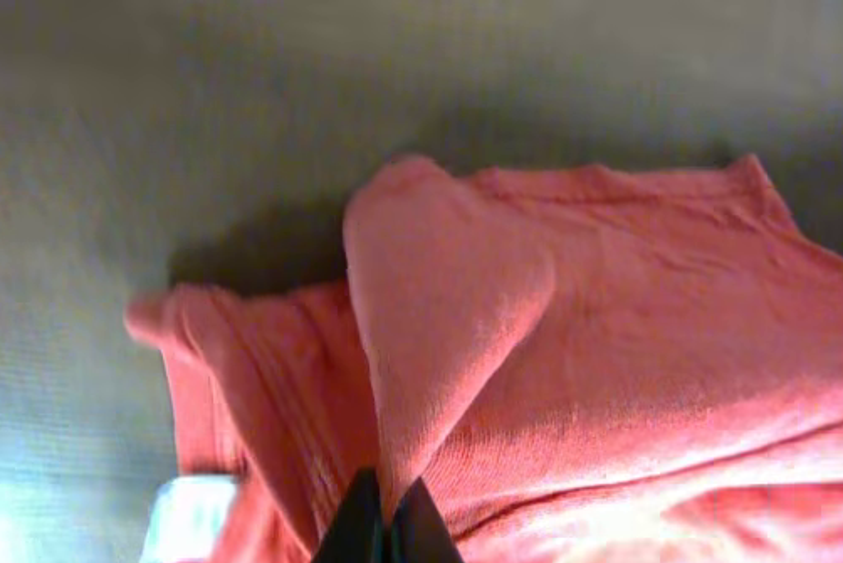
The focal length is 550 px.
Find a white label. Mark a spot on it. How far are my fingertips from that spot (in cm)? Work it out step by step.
Where the fingertips would meet: pixel (387, 496), depth ~ 9.5 cm
White label: pixel (192, 515), depth ~ 21.3 cm
Ahead = object depth - fingertip depth = 21.3 - 9.5 = 11.8 cm
Right of the fingertips ~ -7.8 cm
Down from the fingertips ~ 4.9 cm
Distance = sqrt(ahead**2 + right**2 + down**2) = sqrt(11.8**2 + (-7.8)**2 + 4.9**2) = 15.0 cm
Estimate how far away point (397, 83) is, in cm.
19.1
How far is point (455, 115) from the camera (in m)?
0.197
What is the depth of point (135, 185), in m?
0.183
